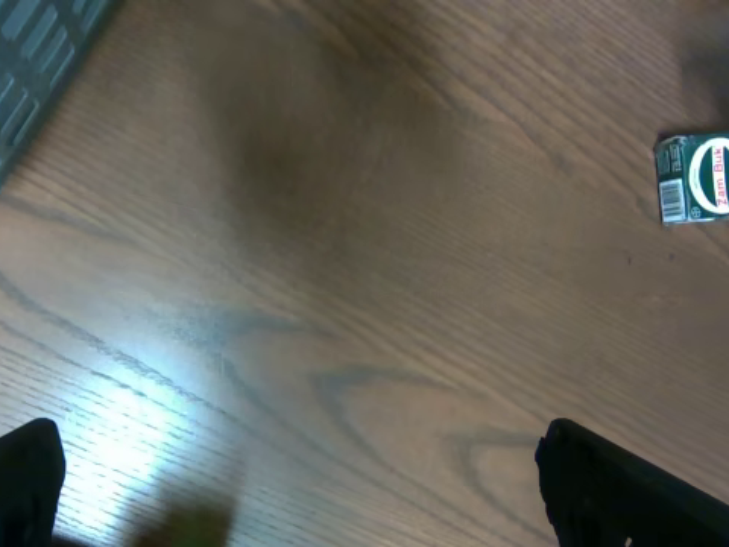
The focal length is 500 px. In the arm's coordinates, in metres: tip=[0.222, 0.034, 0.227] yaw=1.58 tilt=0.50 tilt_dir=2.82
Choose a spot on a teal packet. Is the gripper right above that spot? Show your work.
Teal packet: at (703, 161)
Going straight down, the gripper lands at: (232, 327)
Offset right in the picture: about 0.337 m
Offset up in the picture: about 0.124 m
Picture right, in the arm's axes = (cos(yaw), sin(yaw)) = (cos(1.58), sin(1.58)) = (-0.009, 1.000)
Picture up, in the arm's axes = (-sin(yaw), cos(yaw)) = (-1.000, -0.009)
Move = offset right * picture right + offset up * picture up = 0.337 * (-0.009, 1.000) + 0.124 * (-1.000, -0.009) = (-0.127, 0.336) m
Target = tip + move = (0.222, 0.034) + (-0.127, 0.336) = (0.095, 0.370) m
Distance to move = sqrt((-0.127)^2 + 0.336^2) = 0.359 m
Lined up (within 0.02 m)? 0.359 >= 0.02, so no
